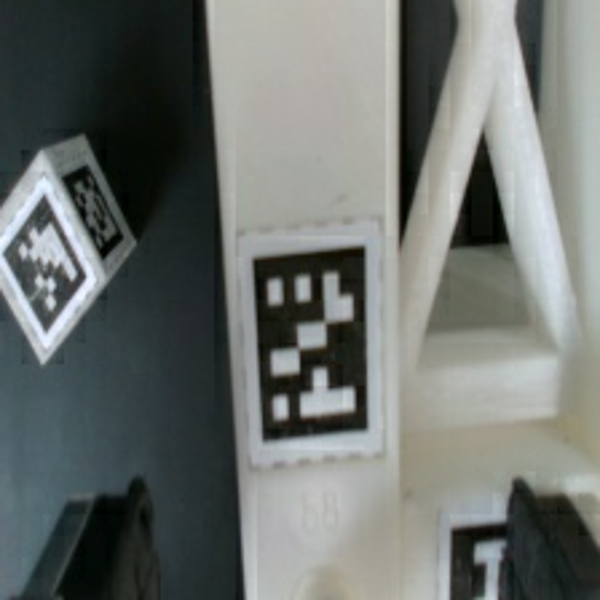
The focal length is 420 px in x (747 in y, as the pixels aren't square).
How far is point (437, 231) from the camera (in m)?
0.083
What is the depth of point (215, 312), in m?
0.179
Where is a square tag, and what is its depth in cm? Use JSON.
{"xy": [312, 298], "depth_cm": 7.5}
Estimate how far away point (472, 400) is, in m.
0.088
